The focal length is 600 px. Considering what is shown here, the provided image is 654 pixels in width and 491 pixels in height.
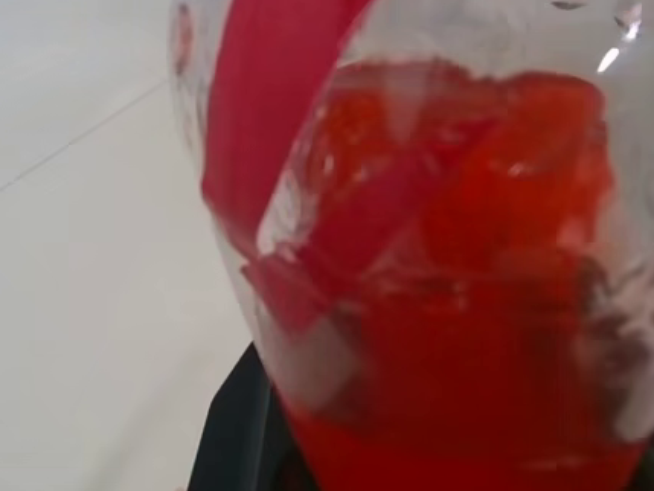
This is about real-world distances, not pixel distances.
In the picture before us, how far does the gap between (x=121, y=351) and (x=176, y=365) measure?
1.8 centimetres

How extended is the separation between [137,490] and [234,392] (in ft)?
0.306

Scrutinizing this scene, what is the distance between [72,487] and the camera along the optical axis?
5.82 inches

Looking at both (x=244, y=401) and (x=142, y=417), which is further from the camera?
(x=142, y=417)

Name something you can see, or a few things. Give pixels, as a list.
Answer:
- red drink [484,357]

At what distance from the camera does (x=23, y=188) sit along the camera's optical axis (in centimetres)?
24.9

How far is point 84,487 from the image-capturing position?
0.147 m

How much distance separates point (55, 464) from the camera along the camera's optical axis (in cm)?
15.3

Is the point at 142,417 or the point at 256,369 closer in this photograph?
the point at 256,369

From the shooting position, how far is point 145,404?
163 millimetres

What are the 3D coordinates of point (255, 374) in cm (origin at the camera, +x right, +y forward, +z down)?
(-0.8, 6.8, 1.4)

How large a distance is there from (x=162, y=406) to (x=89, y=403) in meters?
0.020

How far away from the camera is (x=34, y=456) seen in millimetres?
155

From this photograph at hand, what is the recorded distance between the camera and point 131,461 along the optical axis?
0.497 ft

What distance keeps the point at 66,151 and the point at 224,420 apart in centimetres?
23.5

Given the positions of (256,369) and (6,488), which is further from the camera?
(6,488)

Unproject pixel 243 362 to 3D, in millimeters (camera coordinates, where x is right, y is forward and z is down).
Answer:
(-10, 71, 13)

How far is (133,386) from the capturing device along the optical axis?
0.168 meters
